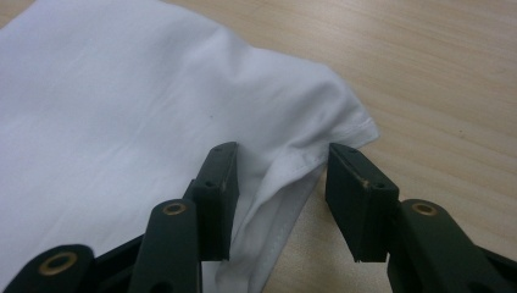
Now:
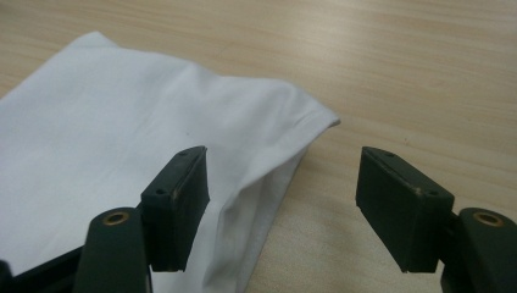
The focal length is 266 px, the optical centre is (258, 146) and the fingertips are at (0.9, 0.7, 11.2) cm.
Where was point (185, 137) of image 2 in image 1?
[209, 119]
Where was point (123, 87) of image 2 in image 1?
[138, 46]
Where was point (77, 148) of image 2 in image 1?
[80, 113]
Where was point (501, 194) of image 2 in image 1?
out of view
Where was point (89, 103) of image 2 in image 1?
[96, 60]
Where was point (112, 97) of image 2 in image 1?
[124, 56]
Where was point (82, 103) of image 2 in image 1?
[87, 59]
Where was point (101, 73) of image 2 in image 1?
[112, 25]
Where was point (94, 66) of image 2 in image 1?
[103, 15]
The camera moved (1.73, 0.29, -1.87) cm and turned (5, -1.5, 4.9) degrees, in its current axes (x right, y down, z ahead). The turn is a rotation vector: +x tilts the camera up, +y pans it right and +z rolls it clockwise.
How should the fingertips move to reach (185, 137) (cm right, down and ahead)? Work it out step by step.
Same point in image 1: (209, 119)
Lens distortion: small
With the camera's turn undone = (209, 119) rotated by (-5, 1.5, -4.9) degrees = (215, 146)
Parallax in x = 215 - 185 = 30 px
Pixels from centre = 215 - 258 = -43 px
Depth = (focal length * move right - pixels from centre * move ahead) / parallax = (266 * 1.73 - (-43) * (-1.87)) / 30 = (460.18 - 80.41) / 30 = 379.77 / 30 = 12.7 cm
Right of the camera = (x - centre x) * depth / focal length = (185 - 258) * 12.7 / 266 = -3.5 cm
Down from the camera = (y - centre y) * depth / focal length = (137 - 146) * 12.7 / 266 = -0.4 cm
Offset = (right, down, depth) - fingertips = (-3.5, -0.4, 12.7) - (0.9, 0.7, 11.2) = (-4.4, -1.1, 1.5) cm
Between the fingers? no
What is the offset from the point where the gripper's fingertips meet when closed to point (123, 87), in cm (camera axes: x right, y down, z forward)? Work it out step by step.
Same point in image 1: (138, 46)
Lens distortion: small
With the camera's turn undone = (138, 46) rotated by (-5, 1.5, -4.9) degrees = (143, 82)
Parallax in x = 143 - 123 = 20 px
Pixels from centre = 143 - 258 = -115 px
Depth = (focal length * move right - pixels from centre * move ahead) / parallax = (266 * 1.73 - (-115) * (-1.87)) / 20 = (460.18 - 215.05) / 20 = 245.13 / 20 = 12.3 cm
Right of the camera = (x - centre x) * depth / focal length = (123 - 258) * 12.3 / 266 = -6.2 cm
Down from the camera = (y - centre y) * depth / focal length = (87 - 146) * 12.3 / 266 = -2.7 cm
Offset = (right, down, depth) - fingertips = (-6.2, -2.7, 12.3) - (0.9, 0.7, 11.2) = (-7.1, -3.4, 1.1) cm
Between the fingers? no
